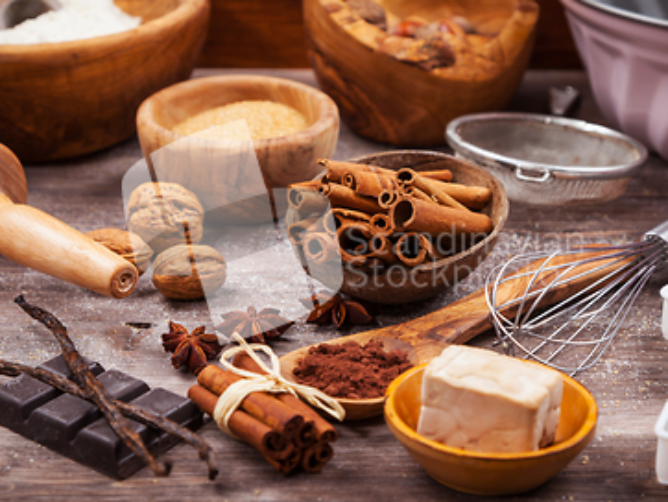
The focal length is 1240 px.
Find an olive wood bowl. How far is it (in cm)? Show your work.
Position in the image: (406, 85)
Opposite edges: (314, 69), (532, 48)
Size in pixels = √((532 − 314)² + (69 − 48)²) = 219 px
Physical size ≈ 15.8 cm
Distance from the camera = focal length × physical size ÷ size in pixels = 1240 × 15.8 ÷ 219 = 89.5 cm
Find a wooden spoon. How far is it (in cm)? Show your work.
Position in the image: (465, 320)
Opposite edges: (288, 379), (632, 257)
Size in pixels = √((632 − 288)² + (379 − 257)²) = 365 px
Physical size ≈ 19.9 cm
Distance from the camera = focal length × physical size ÷ size in pixels = 1240 × 19.9 ÷ 365 = 67.6 cm
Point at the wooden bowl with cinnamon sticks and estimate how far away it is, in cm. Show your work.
Position in the image: (395, 224)
Opposite edges: (288, 235), (508, 211)
Size in pixels = √((508 − 288)² + (235 − 211)²) = 221 px
Physical size ≈ 12.3 cm
Distance from the camera = focal length × physical size ÷ size in pixels = 1240 × 12.3 ÷ 221 = 69.0 cm
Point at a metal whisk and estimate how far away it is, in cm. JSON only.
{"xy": [585, 290], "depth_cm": 71.8}
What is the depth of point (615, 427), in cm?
61.8
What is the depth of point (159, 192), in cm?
74.4
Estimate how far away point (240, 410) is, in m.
0.604
